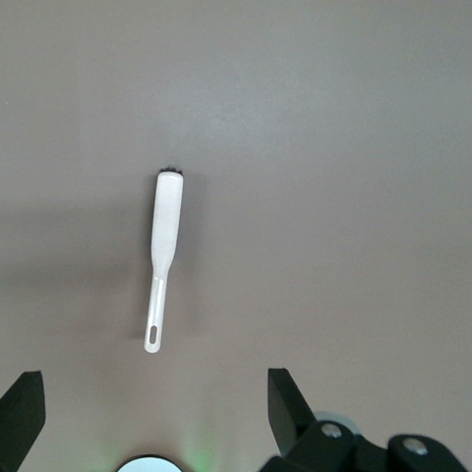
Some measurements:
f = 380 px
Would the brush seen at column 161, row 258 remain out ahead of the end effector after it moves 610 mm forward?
no

